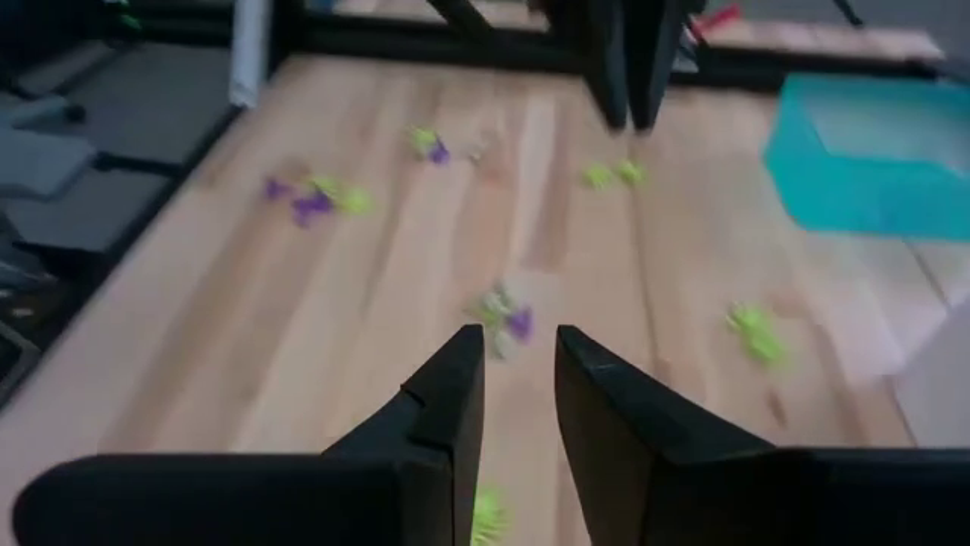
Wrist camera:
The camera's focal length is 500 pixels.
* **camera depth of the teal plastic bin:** 45.0 cm
